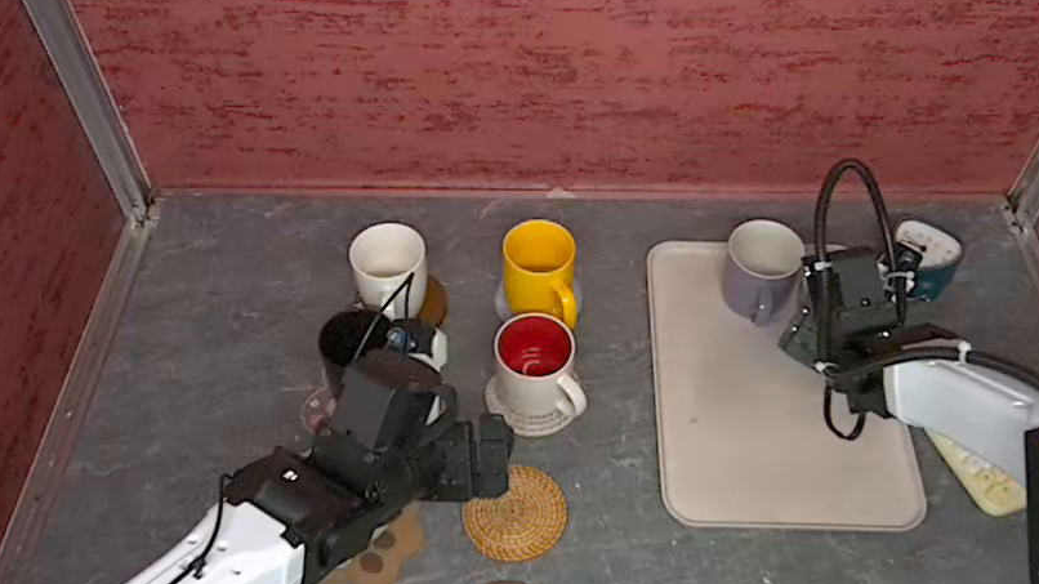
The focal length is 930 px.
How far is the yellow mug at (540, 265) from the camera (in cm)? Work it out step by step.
Endpoints: (540, 214), (540, 316)
Real size ≈ 11.6 cm
Apparent size = 316 - 214 = 102 px
Distance = focal length · real size / apparent size = 930 · 11.6 / 102 = 105.8 cm
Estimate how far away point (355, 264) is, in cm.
102.6
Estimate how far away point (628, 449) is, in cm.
100.5
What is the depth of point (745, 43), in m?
1.082
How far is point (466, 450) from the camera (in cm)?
74.7
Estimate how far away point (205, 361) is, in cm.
107.5
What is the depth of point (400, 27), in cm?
106.7
